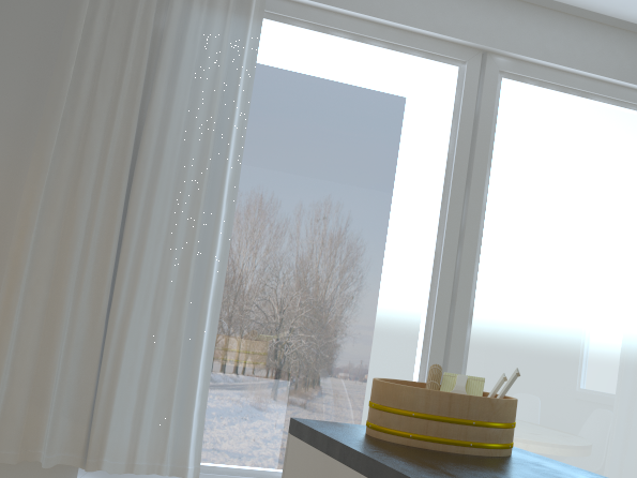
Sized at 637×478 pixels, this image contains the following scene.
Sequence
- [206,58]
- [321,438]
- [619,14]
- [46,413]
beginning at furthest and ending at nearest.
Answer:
[619,14] → [206,58] → [46,413] → [321,438]

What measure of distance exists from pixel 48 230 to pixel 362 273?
48.1 inches

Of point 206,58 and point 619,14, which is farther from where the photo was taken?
point 619,14

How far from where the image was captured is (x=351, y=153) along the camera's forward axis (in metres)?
3.85

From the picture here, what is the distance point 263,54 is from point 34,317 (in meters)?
1.32

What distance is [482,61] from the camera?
160 inches

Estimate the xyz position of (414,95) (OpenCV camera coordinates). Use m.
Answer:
(0.41, -0.60, 3.95)

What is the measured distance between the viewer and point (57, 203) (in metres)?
3.37

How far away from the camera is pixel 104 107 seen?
343cm

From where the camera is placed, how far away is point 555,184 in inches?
162

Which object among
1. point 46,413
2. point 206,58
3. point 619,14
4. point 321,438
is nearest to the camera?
point 321,438

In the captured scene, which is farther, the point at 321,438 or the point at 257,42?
the point at 257,42

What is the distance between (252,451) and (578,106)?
2051mm

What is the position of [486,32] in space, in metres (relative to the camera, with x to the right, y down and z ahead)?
(0.71, -0.88, 3.95)

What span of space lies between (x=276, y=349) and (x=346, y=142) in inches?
34.5

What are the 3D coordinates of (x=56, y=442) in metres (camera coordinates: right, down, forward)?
(-0.88, 0.68, 3.30)

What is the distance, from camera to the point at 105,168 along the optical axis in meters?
3.41

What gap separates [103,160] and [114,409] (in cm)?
87

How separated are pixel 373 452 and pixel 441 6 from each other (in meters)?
2.37

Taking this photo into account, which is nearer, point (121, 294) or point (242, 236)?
point (121, 294)

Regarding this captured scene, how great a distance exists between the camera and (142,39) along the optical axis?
11.4 feet

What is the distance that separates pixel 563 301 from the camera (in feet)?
13.4

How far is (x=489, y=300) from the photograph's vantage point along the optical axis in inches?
157
